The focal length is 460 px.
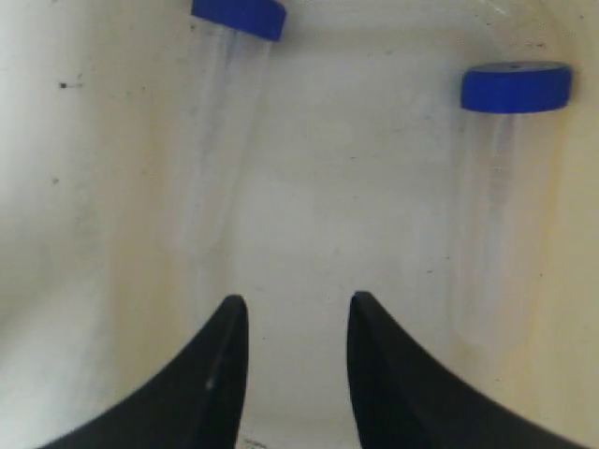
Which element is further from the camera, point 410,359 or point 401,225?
point 401,225

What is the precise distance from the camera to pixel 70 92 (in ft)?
0.473

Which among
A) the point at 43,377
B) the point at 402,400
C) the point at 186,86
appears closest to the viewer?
the point at 402,400

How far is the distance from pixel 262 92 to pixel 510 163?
0.331 feet

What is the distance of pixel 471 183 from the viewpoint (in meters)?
0.183

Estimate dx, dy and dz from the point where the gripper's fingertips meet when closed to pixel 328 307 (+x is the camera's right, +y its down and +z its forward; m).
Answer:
(0.014, 0.015, 0.091)

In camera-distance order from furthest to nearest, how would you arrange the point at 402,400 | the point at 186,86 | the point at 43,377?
the point at 186,86, the point at 43,377, the point at 402,400

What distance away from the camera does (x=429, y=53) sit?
0.572 feet

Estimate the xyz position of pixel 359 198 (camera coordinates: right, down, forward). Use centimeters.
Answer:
(2.6, -0.3, 19.4)

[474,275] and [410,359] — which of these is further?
[474,275]

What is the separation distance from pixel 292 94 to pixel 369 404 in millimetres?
127

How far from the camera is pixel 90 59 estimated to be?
14.8cm

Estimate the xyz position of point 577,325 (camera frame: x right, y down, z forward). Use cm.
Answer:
(11.6, 5.0, 19.4)

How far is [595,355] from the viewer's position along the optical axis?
19.6cm

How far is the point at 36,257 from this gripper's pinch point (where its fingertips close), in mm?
83

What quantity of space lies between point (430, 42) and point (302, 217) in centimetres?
8.6

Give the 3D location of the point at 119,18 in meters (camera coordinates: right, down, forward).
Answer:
(-0.059, -0.062, 0.154)

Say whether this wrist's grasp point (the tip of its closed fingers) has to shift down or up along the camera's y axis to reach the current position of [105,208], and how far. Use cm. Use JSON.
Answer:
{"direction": "up", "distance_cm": 3.1}

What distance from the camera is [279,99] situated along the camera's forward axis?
189mm

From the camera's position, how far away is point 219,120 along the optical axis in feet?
0.638

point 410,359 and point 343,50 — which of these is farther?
point 343,50

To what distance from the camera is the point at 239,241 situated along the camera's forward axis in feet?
0.690

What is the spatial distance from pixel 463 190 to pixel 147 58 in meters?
0.133

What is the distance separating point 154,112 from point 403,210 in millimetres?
110

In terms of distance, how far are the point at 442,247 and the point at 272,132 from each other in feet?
0.281

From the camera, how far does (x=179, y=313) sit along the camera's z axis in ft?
0.738

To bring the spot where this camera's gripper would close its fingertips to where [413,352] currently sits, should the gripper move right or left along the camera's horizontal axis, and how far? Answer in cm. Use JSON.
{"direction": "right", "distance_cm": 2.3}
